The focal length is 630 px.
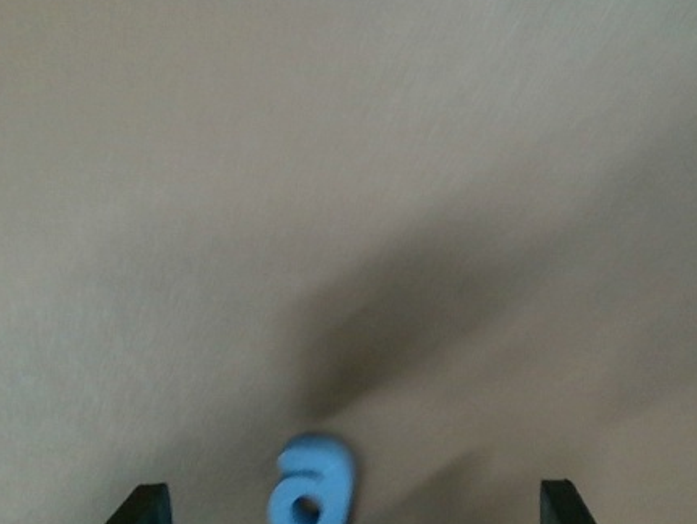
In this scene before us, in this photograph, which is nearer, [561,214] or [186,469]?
[561,214]

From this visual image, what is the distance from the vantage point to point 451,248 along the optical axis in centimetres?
18.4

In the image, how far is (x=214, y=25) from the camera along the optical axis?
18.0cm

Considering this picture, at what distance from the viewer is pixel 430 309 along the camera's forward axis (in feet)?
0.61

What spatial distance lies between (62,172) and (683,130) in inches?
7.14

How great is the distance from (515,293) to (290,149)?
7.9 cm

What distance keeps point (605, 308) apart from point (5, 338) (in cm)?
18.5

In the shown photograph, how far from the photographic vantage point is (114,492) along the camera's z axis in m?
0.21

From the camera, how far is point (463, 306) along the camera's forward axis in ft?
0.61

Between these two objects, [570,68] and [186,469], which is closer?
[570,68]

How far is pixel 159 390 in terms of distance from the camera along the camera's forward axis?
0.658 feet

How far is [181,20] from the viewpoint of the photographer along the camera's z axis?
0.592 feet

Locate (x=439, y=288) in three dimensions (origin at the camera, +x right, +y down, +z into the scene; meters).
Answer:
(0.027, 0.008, 0.186)

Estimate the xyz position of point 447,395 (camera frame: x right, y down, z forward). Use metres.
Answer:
(0.031, 0.041, 0.191)

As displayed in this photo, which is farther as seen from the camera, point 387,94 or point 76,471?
point 76,471

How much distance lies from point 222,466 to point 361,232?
88mm

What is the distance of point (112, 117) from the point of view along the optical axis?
0.19m

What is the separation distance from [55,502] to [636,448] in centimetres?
18.7

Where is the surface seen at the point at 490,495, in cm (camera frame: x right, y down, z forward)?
(4.5, 7.4, 19.5)

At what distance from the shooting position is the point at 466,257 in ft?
0.60

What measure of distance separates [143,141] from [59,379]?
0.08 meters
